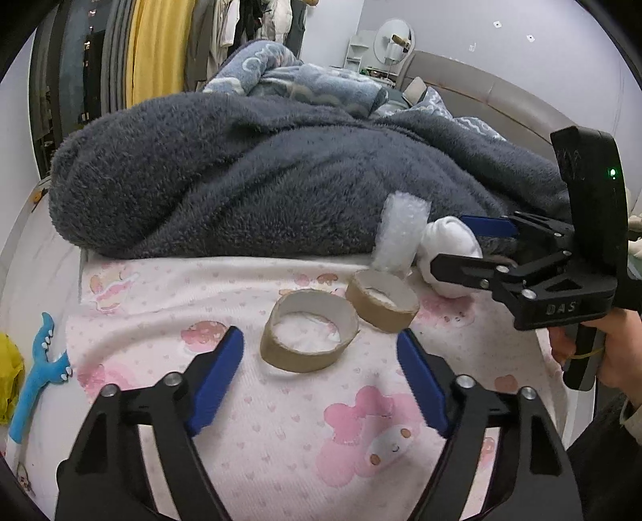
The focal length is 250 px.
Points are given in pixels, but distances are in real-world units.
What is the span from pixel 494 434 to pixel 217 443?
166mm

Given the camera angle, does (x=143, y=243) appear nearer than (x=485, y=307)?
Yes

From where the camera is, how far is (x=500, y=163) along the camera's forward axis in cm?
24.6

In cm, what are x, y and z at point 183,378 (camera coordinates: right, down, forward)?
(-4.7, 3.9, 7.0)

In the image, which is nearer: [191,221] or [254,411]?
[254,411]

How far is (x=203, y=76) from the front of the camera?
1.111 m

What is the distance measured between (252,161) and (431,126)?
0.938 feet

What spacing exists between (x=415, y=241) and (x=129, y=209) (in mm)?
211

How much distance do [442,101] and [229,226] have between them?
1.892 meters

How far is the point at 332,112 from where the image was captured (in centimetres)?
35.4

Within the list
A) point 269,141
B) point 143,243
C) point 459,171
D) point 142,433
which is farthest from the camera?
point 459,171

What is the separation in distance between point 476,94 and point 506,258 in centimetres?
171.3

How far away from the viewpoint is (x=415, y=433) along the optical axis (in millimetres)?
105

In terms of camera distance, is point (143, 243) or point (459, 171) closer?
point (143, 243)

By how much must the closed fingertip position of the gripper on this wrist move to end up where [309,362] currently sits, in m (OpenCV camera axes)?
(-0.004, 0.012, -0.016)

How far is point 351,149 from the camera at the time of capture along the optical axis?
208mm

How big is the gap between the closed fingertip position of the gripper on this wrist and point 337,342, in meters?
0.021

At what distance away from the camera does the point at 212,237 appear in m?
0.163

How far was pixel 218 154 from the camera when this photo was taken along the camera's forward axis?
0.507ft

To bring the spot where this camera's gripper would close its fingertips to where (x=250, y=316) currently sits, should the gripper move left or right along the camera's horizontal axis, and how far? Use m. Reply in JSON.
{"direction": "left", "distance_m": 0.040}

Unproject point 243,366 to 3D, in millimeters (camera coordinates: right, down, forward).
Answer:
(-41, 54, 121)

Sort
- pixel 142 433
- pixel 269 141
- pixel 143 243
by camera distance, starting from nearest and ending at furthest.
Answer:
pixel 142 433
pixel 143 243
pixel 269 141

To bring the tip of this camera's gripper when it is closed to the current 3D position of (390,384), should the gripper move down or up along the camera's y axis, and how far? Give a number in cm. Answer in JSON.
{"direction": "down", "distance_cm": 3.5}

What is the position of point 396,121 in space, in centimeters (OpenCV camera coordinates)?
(12.4, -23.2, 33.4)

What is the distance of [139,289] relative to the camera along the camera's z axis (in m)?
0.139

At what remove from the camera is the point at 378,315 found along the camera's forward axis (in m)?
0.154

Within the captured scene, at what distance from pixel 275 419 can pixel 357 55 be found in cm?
275.6
